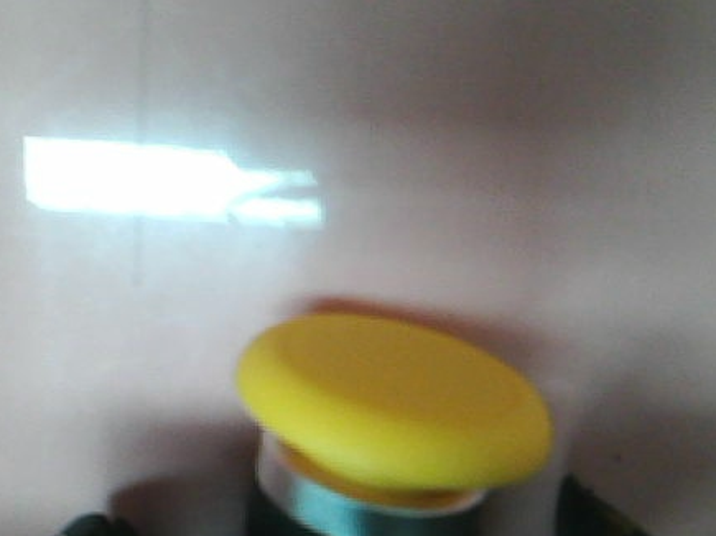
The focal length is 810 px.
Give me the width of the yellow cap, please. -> It's about 3.7 cm across.
